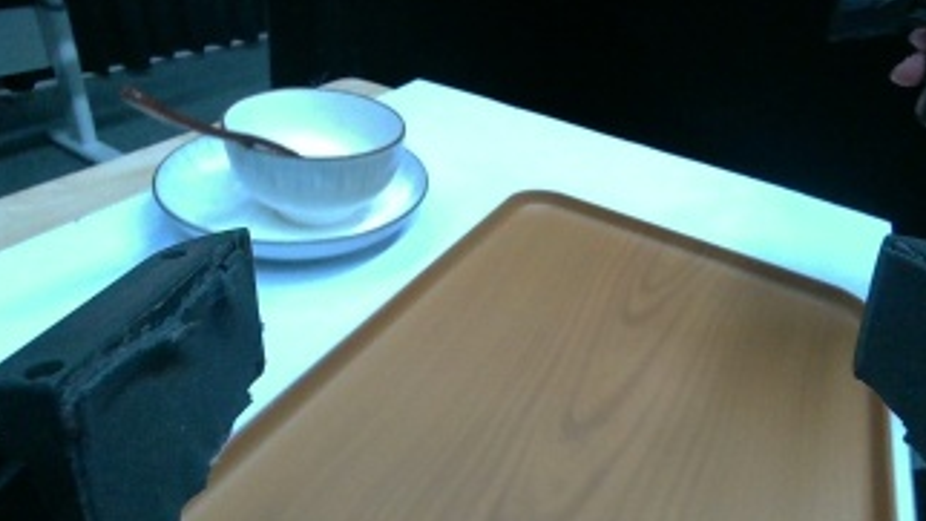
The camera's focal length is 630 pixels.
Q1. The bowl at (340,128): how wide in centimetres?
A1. 10.0 cm.

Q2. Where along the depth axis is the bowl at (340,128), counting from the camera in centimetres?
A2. 45.3 cm.

